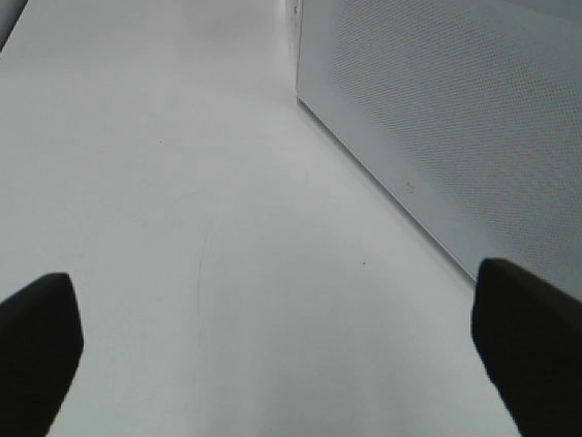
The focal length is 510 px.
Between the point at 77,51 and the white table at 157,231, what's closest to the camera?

The white table at 157,231 is closer.

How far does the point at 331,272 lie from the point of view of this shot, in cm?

The camera is 42.5 cm from the point at 331,272.

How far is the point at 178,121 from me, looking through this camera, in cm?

About 53.6 cm from the camera.

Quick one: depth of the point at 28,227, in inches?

I'd say 17.4 in.

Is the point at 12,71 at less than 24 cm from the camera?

no

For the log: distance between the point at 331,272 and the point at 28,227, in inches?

They're about 10.4 in apart.

